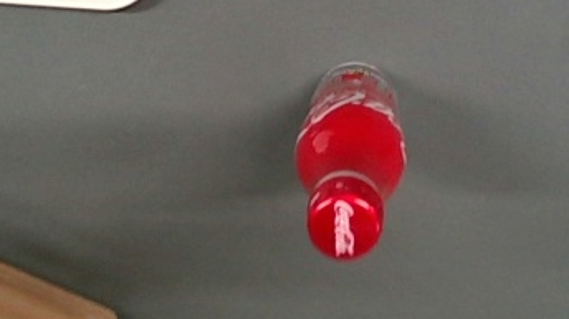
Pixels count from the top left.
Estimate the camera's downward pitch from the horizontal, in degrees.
about 70°
